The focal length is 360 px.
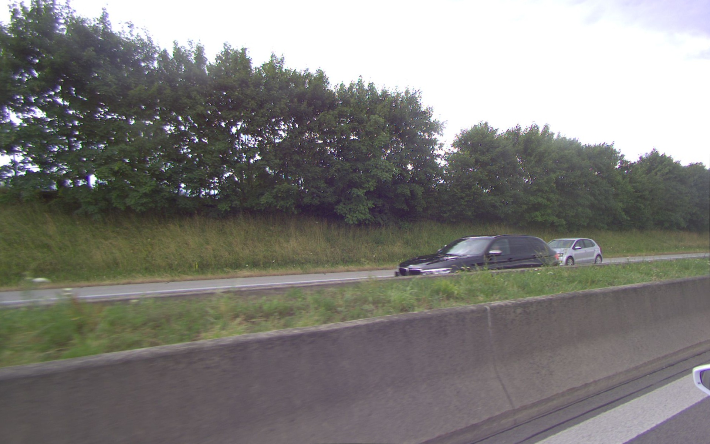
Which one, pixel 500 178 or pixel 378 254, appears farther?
pixel 500 178

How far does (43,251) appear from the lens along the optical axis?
49.6ft

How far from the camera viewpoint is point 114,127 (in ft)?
57.1

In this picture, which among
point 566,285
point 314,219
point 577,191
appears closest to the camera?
point 566,285

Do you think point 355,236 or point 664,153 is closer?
point 355,236

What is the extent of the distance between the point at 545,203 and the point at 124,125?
107 feet

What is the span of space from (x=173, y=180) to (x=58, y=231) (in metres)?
5.25

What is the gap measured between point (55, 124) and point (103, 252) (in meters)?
6.20

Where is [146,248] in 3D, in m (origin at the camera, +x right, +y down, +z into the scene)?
(-9.72, 1.04, 16.79)

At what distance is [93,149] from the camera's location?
664 inches

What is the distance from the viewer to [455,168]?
95.0 ft

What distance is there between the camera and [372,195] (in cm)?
2512

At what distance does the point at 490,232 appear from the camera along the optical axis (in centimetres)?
3119

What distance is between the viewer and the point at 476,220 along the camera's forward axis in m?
32.6

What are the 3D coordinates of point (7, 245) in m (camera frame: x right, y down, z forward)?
(-14.26, 0.83, 14.83)

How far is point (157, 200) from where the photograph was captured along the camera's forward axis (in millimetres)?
18003

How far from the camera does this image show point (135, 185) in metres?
17.5

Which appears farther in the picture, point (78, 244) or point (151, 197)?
point (151, 197)

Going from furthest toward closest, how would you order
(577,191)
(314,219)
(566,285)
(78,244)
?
1. (577,191)
2. (314,219)
3. (78,244)
4. (566,285)

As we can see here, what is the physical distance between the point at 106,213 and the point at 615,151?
5323 centimetres

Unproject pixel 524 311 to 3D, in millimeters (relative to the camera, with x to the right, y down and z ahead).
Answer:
(1502, 752, 3277)

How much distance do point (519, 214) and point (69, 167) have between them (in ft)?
113

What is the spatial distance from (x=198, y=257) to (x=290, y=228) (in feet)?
21.5
